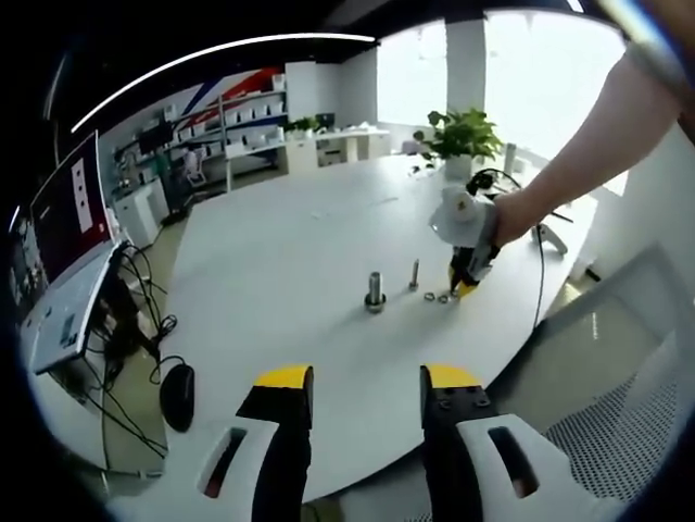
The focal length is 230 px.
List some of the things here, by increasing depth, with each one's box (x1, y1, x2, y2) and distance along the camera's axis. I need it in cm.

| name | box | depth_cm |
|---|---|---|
| large metal bolt | [365, 272, 387, 314] | 35.7 |
| metal nut | [364, 294, 387, 314] | 36.0 |
| green potted plant | [413, 109, 503, 181] | 81.6 |
| green potted plant | [282, 116, 318, 139] | 293.8 |

